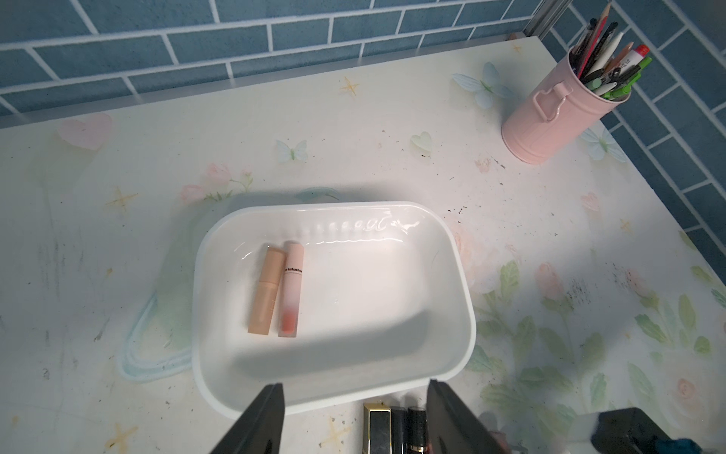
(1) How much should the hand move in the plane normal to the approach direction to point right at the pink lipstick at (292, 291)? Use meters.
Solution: left by 0.065, then down by 0.074
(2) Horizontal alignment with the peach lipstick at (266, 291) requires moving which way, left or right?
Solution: left
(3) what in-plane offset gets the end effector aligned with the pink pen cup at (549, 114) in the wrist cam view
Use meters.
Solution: right by 0.267, then up by 0.078
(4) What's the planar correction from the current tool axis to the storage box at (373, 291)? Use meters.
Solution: right by 0.021, then down by 0.093
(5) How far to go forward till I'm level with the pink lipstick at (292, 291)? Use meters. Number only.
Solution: 0.153
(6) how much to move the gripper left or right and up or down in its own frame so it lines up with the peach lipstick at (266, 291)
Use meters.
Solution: left by 0.090, then down by 0.070
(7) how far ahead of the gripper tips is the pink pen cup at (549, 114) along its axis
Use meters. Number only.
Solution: 0.322
